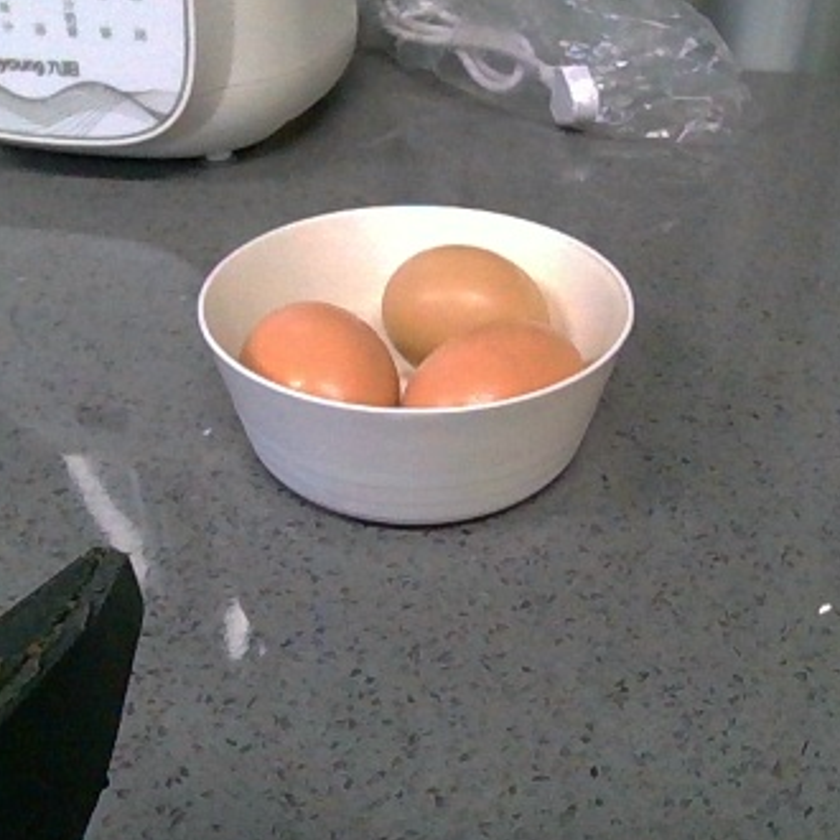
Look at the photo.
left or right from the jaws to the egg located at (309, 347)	left
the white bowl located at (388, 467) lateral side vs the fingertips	left
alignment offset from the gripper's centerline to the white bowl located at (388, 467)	left by 23 mm / down by 77 mm
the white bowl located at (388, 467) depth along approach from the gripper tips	124 mm
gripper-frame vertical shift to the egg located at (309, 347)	down by 63 mm
